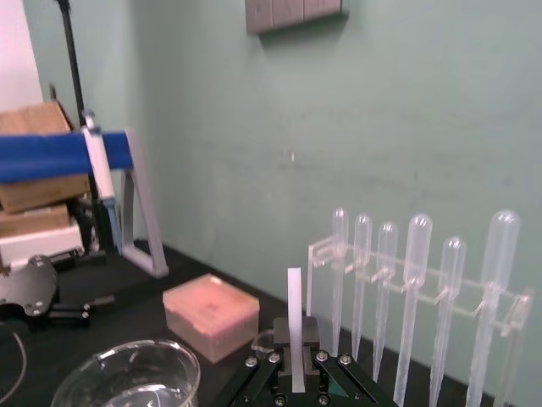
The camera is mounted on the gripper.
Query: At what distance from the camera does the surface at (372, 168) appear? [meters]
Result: 0.687 meters
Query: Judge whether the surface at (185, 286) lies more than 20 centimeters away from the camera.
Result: Yes
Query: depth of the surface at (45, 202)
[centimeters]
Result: 157.2 centimeters
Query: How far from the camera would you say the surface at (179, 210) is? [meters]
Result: 1.245 meters
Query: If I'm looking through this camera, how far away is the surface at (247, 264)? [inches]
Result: 41.0 inches
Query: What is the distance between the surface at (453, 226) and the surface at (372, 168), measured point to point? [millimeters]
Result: 189 millimeters
